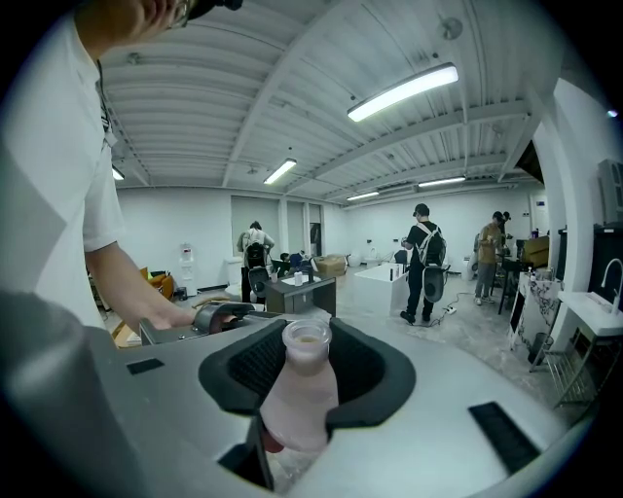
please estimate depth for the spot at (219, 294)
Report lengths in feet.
10.7

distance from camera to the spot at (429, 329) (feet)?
4.9

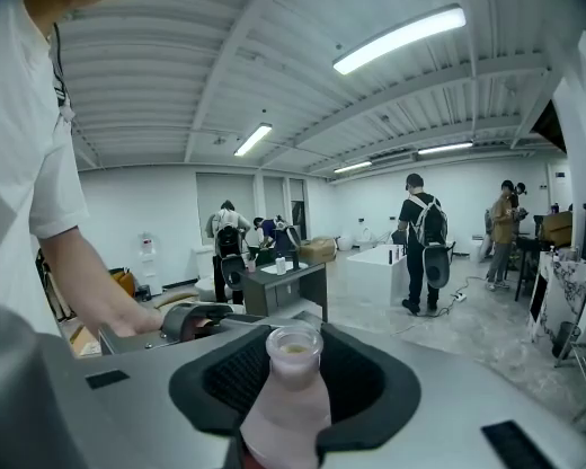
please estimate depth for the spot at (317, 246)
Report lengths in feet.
15.0

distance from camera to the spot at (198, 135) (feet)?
8.9

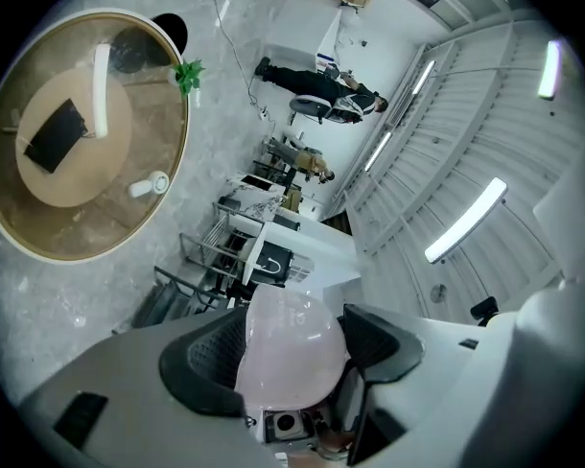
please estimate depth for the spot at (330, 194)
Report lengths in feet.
18.3

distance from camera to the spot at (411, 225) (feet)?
6.8

